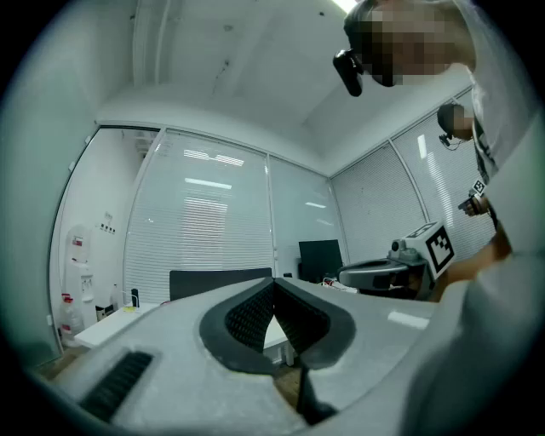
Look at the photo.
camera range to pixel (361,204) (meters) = 1.67
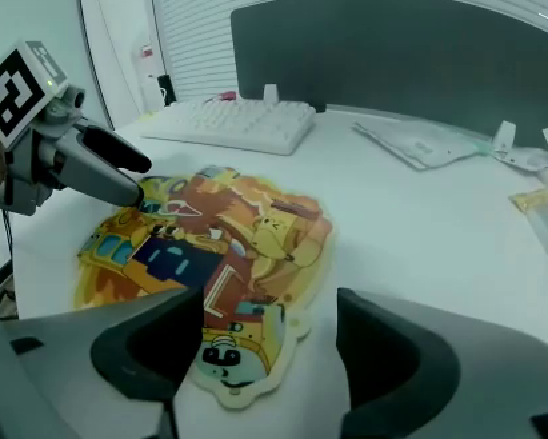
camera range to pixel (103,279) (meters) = 0.13
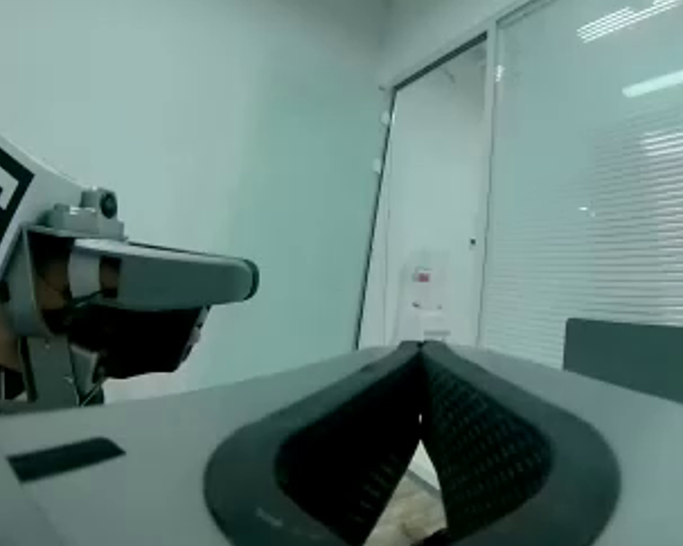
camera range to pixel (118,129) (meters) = 1.67
